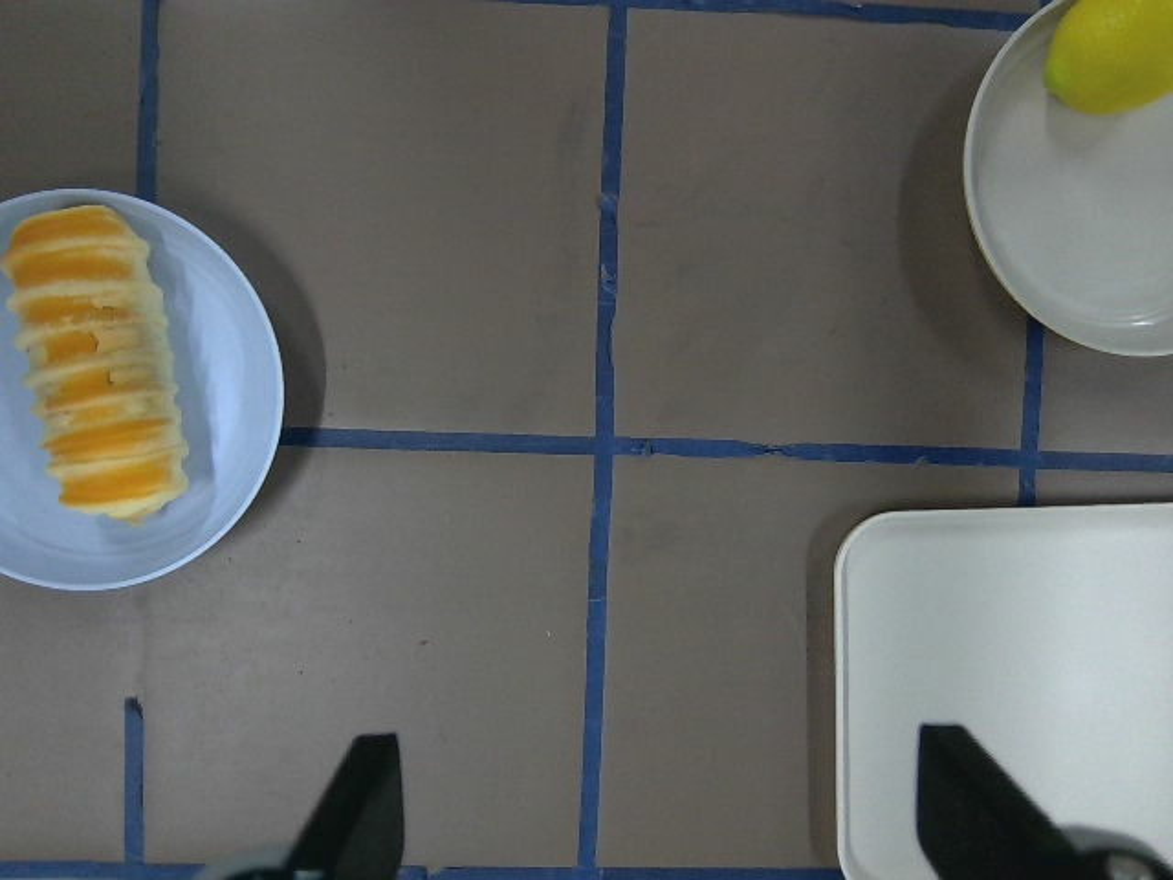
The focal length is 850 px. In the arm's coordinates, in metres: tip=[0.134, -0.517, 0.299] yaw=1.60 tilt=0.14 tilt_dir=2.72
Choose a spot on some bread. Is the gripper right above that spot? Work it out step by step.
Bread: pixel (87, 301)
Where the gripper would land: (584, 558)
Offset right in the picture ≈ -0.237 m
Offset up in the picture ≈ 0.134 m
Picture right, in the arm's axes = (cos(yaw), sin(yaw)) = (cos(1.60), sin(1.60)) = (-0.029, 1.000)
Picture up, in the arm's axes = (-sin(yaw), cos(yaw)) = (-1.000, -0.029)
Move = offset right × picture right + offset up × picture up = -0.237 × (-0.029, 1.000) + 0.134 × (-1.000, -0.029) = (-0.127, -0.241) m
New position = tip + move = (0.134, -0.517) + (-0.127, -0.241) = (0.007, -0.758) m
Distance to move = √((-0.127)² + (-0.241)²) = 0.272 m
Lined up (within 0.02 m)? 0.272 ≥ 0.02, so no
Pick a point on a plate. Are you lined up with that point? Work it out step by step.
Plate: pixel (230, 398)
Where the gripper would land: (584, 558)
Offset right in the picture ≈ -0.187 m
Offset up in the picture ≈ 0.090 m
Picture right, in the arm's axes = (cos(yaw), sin(yaw)) = (cos(1.60), sin(1.60)) = (-0.029, 1.000)
Picture up, in the arm's axes = (-sin(yaw), cos(yaw)) = (-1.000, -0.029)
Move = offset right × picture right + offset up × picture up = -0.187 × (-0.029, 1.000) + 0.090 × (-1.000, -0.029) = (-0.085, -0.190) m
New position = tip + move = (0.134, -0.517) + (-0.085, -0.190) = (0.049, -0.707) m
Distance to move = √((-0.085)² + (-0.190)²) = 0.208 m
Lined up (within 0.02 m)? 0.208 ≥ 0.02, so no
